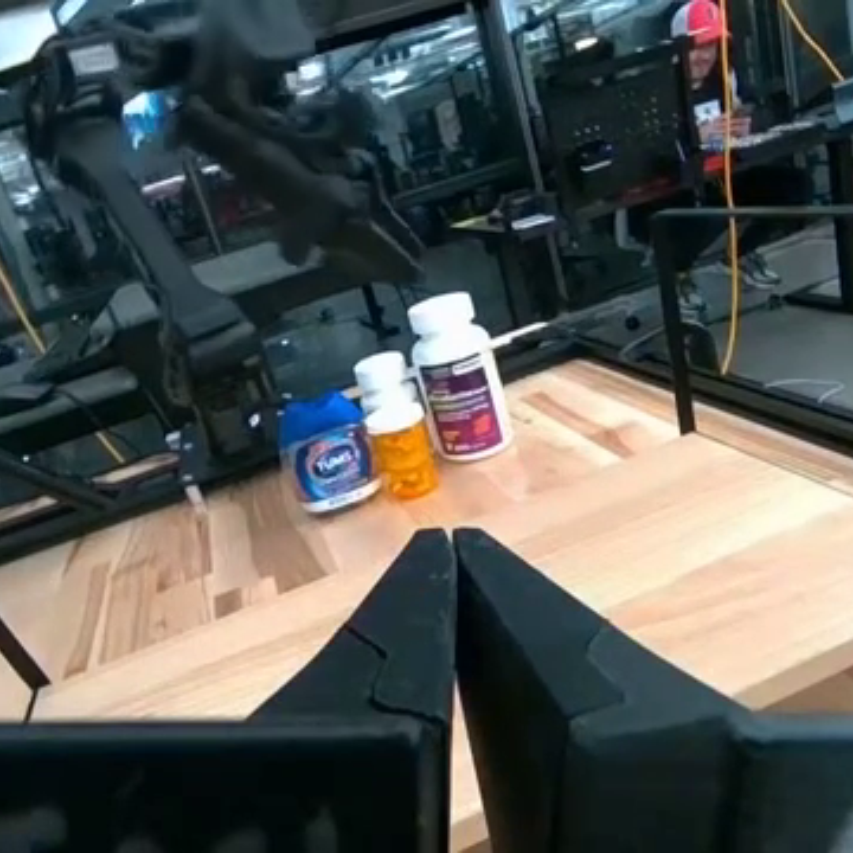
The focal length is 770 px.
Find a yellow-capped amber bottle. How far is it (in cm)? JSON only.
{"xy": [396, 425], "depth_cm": 57.6}
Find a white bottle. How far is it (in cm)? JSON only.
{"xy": [463, 401], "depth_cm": 60.6}
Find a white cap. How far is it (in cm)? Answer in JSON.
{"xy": [444, 311], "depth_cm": 60.0}
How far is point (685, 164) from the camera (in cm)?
234.3
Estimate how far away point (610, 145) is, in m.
2.307
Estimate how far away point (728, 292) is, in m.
3.308
